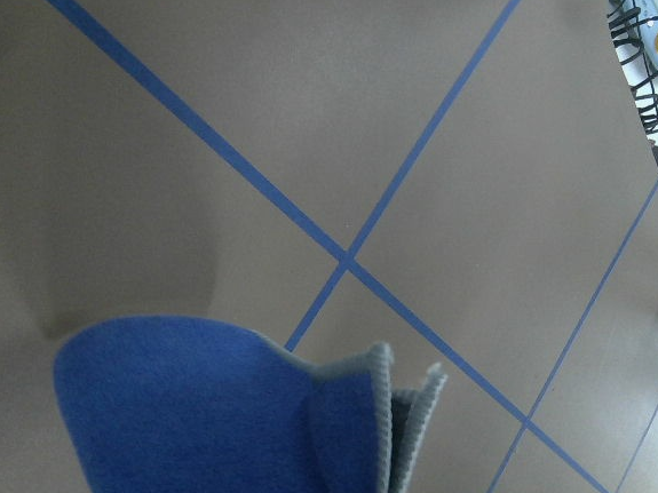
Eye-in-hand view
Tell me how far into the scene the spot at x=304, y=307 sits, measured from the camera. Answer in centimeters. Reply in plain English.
I'd estimate 42.1cm.
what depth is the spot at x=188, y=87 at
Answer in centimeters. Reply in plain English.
33.1cm.
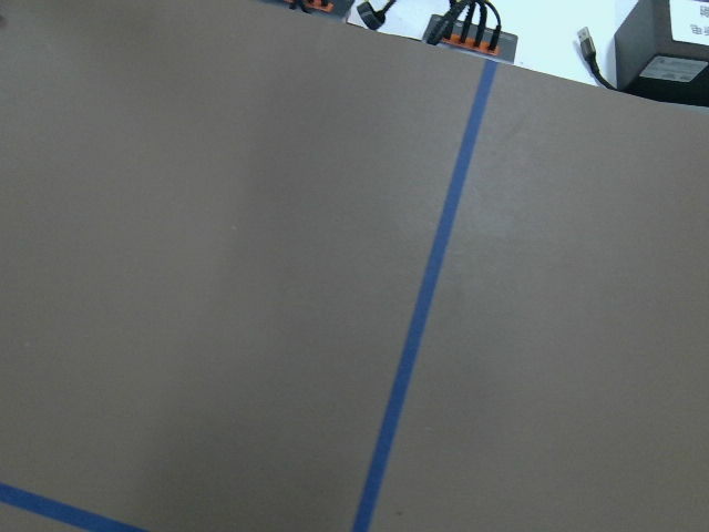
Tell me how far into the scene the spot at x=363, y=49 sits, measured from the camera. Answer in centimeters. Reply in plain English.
I'd estimate 41.0cm.
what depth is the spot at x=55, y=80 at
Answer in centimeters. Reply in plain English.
39.6cm.
